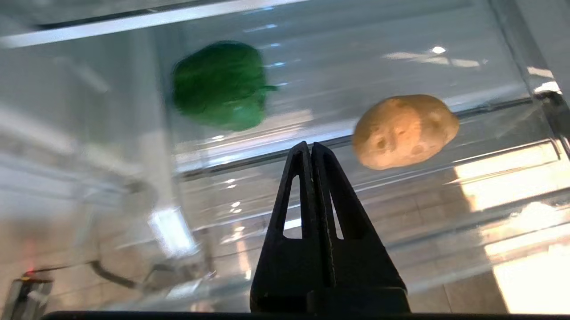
Query: what's the real distance point <462, 137> to point <449, 25>
Use centimeters. Use a full sentence.
Result: Taking depth into account, point <462, 137> and point <449, 25> are 14 cm apart.
Query: Let me know the depth of point <449, 25>. Use centimeters. Use a full sentence.
Result: As far as I can tell, point <449, 25> is 33 cm from the camera.
Query: Point <431, 20>: less than 60 cm from camera?
Result: Yes.
Query: From this vantage point, how far off is point <462, 137>, in centimeters? Use a full sentence.
Result: Point <462, 137> appears at a camera distance of 36 cm.
